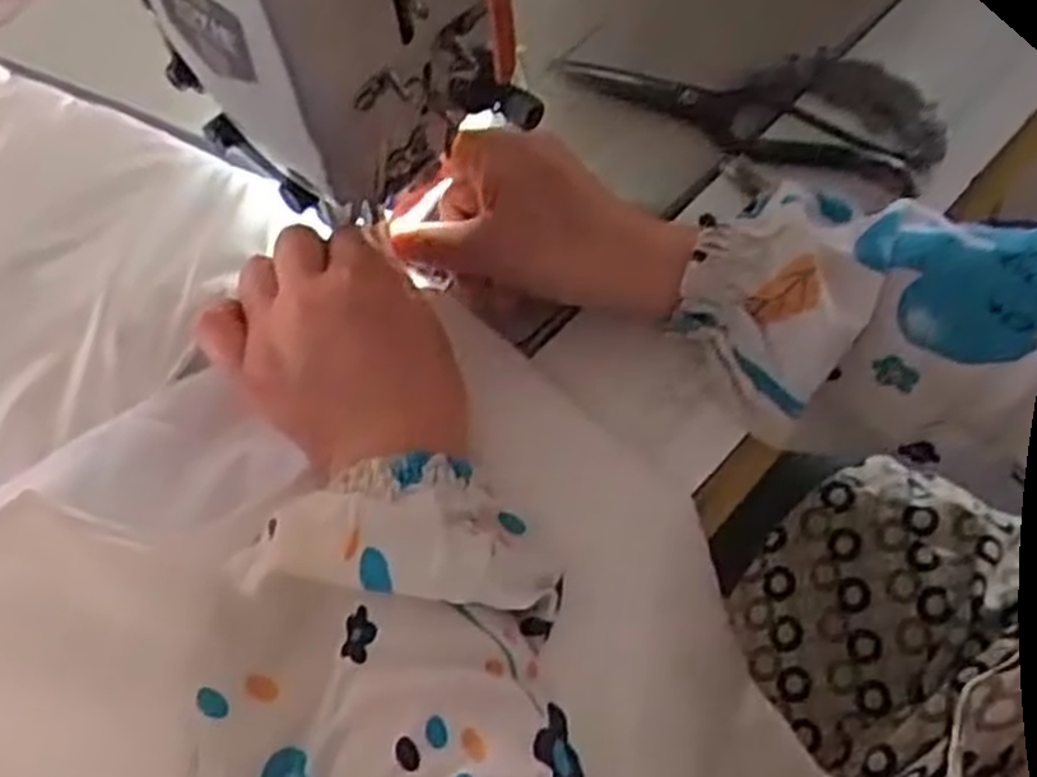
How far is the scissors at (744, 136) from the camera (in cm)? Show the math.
Edge pixels: (556, 59), (947, 149)
Real span across the view ≈ 21.1 cm
Span in the image = √((947 − 556)² + (149 − 59)²) = 401 px
Focal length ≈ 990 px
Depth = focal length × real span / span in the image = 990 × 21.1 / 401 = 52.1 cm
